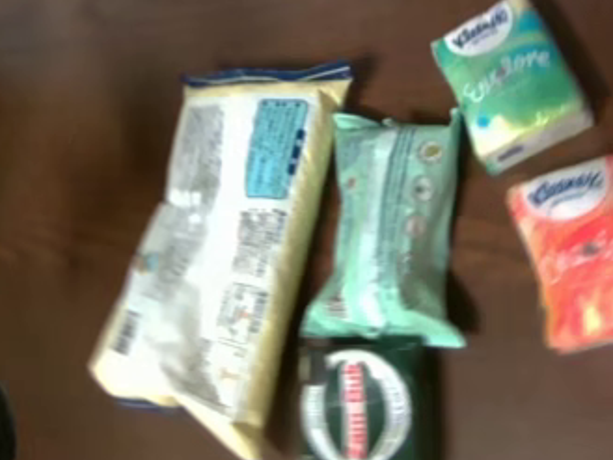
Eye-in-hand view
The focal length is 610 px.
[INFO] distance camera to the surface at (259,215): 33.2 cm.
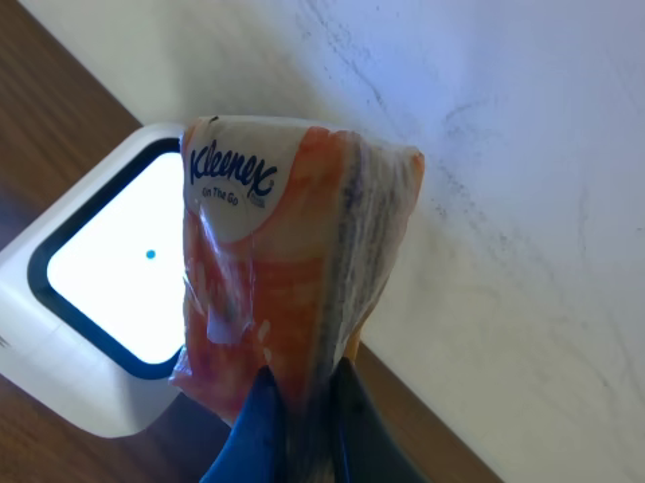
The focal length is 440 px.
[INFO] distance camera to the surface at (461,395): 32.6 cm.
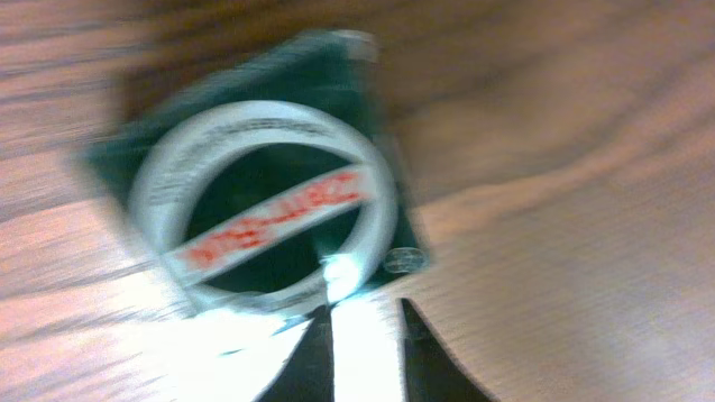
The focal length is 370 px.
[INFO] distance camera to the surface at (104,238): 10.3 cm.
